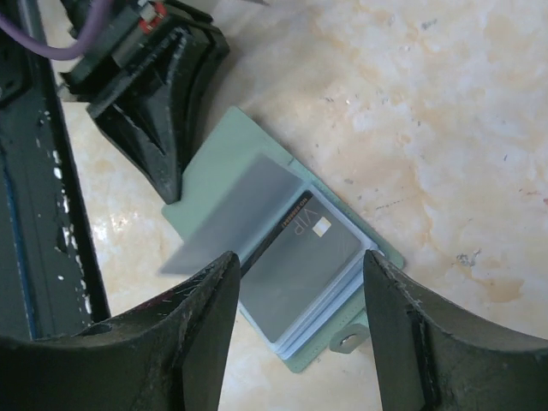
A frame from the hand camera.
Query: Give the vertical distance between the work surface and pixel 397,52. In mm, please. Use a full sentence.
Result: Relative to the work surface, the height of pixel 397,52 is 0 mm.
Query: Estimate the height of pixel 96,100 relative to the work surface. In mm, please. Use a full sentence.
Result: Relative to the work surface, the height of pixel 96,100 is 56 mm.
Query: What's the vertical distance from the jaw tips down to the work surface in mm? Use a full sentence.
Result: The fingertips are 97 mm off the work surface.
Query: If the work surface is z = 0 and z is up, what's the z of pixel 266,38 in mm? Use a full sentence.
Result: Relative to the work surface, the height of pixel 266,38 is 0 mm.
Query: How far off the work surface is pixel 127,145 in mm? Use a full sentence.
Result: Measured up from the work surface, pixel 127,145 is at 32 mm.
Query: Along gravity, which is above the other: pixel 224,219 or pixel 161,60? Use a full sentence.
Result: Of pixel 224,219 and pixel 161,60, pixel 161,60 is higher.
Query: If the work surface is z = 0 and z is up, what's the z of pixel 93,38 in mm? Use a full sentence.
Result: Measured up from the work surface, pixel 93,38 is at 79 mm.
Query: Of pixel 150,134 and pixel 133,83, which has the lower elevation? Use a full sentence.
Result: Of pixel 150,134 and pixel 133,83, pixel 150,134 is lower.
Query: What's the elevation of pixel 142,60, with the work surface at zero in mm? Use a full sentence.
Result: Pixel 142,60 is 63 mm above the work surface.
